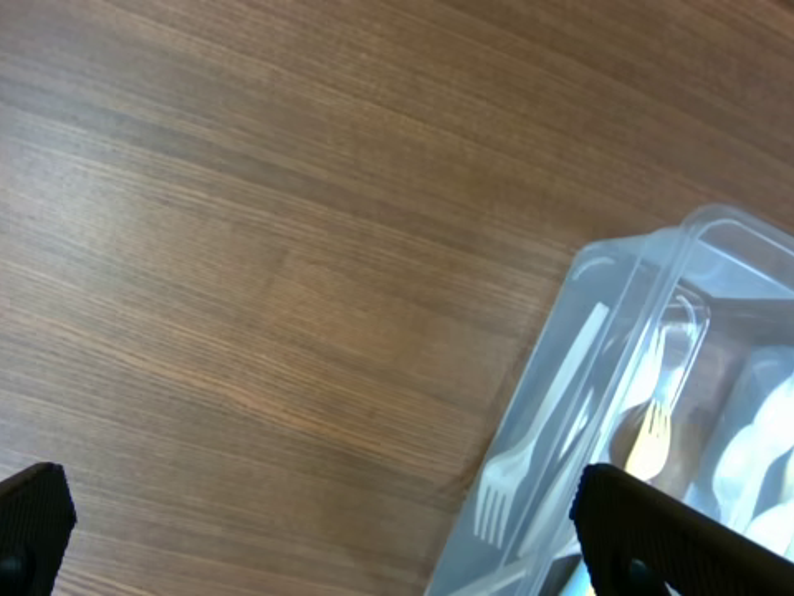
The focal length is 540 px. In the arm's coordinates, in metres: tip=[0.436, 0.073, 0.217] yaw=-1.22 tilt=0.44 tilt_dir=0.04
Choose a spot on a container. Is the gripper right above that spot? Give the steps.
Container: pixel (700, 325)
Spot straight below the gripper: (272, 341)
Offset right in the picture ≈ 0.287 m
Offset up in the picture ≈ 0.010 m
Picture right, in the arm's axes = (cos(yaw), sin(yaw)) = (cos(-1.22), sin(-1.22)) = (0.344, -0.939)
Picture up, in the arm's axes = (-sin(yaw), cos(yaw)) = (0.939, 0.344)
Move = offset right × picture right + offset up × picture up = 0.287 × (0.344, -0.939) + 0.010 × (0.939, 0.344) = (0.108, -0.266) m
Goal = tip + move = (0.436, 0.073) + (0.108, -0.266) = (0.544, -0.193) m
Length of the move = √(0.108² + (-0.266)²) = 0.287 m
Lined up (within 0.02 m)? 0.287 ≥ 0.02, so no
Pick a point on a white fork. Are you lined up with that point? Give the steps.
White fork: pixel (505, 469)
Spot straight below the gripper: (272, 341)
Offset right in the picture ≈ 0.150 m
Offset up in the picture ≈ -0.084 m
Picture right, in the arm's axes = (cos(yaw), sin(yaw)) = (cos(-1.22), sin(-1.22)) = (0.344, -0.939)
Picture up, in the arm's axes = (-sin(yaw), cos(yaw)) = (0.939, 0.344)
Move = offset right × picture right + offset up × picture up = 0.150 × (0.344, -0.939) + (-0.084) × (0.939, 0.344) = (-0.027, -0.170) m
Goal = tip + move = (0.436, 0.073) + (-0.027, -0.170) = (0.409, -0.097) m
Length of the move = √((-0.027)² + (-0.170)²) = 0.172 m
Lined up (within 0.02 m)? 0.172 ≥ 0.02, so no
